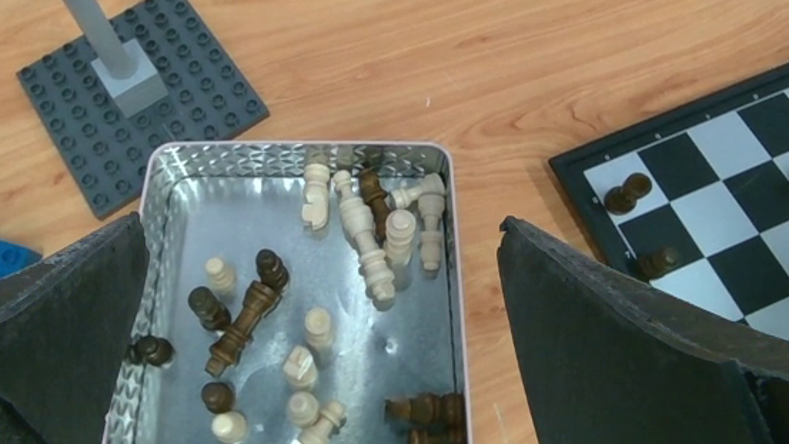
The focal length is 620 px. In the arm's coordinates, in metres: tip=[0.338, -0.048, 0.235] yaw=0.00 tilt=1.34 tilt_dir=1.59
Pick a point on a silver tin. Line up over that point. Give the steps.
Silver tin: at (221, 196)
Spot straight below the gripper: (352, 357)
Error right in the image ≈ -0.081 m
Error up in the image ≈ 0.097 m
Image right, in the arm's axes = (cos(yaw), sin(yaw)) = (cos(0.00), sin(0.00)) = (1.000, 0.000)
Image up, in the arm's axes = (-sin(yaw), cos(yaw)) = (0.000, 1.000)
Move = error right × image right + error up × image up = -0.081 × (1.000, 0.000) + 0.097 × (0.000, 1.000) = (-0.081, 0.097) m
Goal = tip + move = (0.338, -0.048) + (-0.081, 0.097) = (0.257, 0.049) m
Length of the move = √((-0.081)² + 0.097²) = 0.126 m
Lined up before the move (within 0.02 m)? 0.126 ≥ 0.02, so no
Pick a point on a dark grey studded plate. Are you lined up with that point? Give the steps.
Dark grey studded plate: at (213, 106)
Spot straight below the gripper: (352, 357)
Error right in the image ≈ -0.090 m
Error up in the image ≈ 0.157 m
Image right, in the arm's axes = (cos(yaw), sin(yaw)) = (cos(0.00), sin(0.00)) = (1.000, 0.000)
Image up, in the arm's axes = (-sin(yaw), cos(yaw)) = (0.000, 1.000)
Move = error right × image right + error up × image up = -0.090 × (1.000, 0.000) + 0.157 × (0.000, 1.000) = (-0.090, 0.157) m
Goal = tip + move = (0.338, -0.048) + (-0.090, 0.157) = (0.248, 0.109) m
Length of the move = √((-0.090)² + 0.157²) = 0.181 m
Lined up (within 0.02 m)? 0.181 ≥ 0.02, so no
